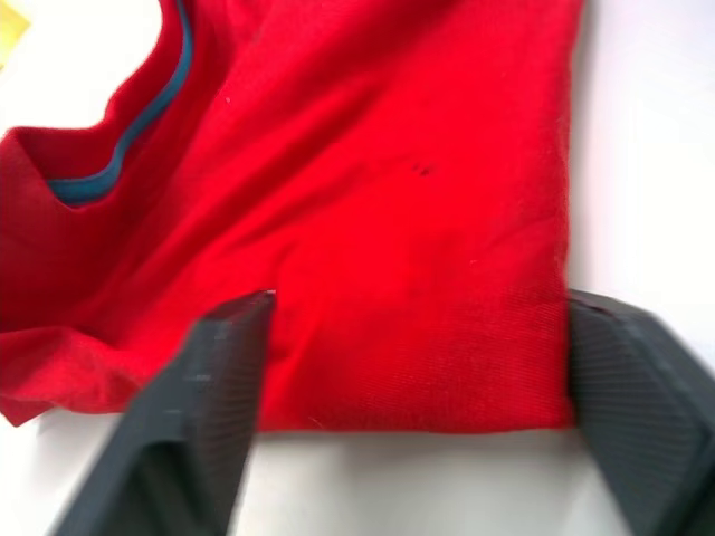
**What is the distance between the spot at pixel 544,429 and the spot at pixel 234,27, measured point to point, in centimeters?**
19.1 centimeters.

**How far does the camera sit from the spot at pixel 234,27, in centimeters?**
18.7 centimeters.

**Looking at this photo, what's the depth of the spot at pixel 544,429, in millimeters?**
80 millimeters.

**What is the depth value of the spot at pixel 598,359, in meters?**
0.073 meters.

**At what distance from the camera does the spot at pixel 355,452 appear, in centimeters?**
10.1 centimeters.

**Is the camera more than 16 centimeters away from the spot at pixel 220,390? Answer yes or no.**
No.

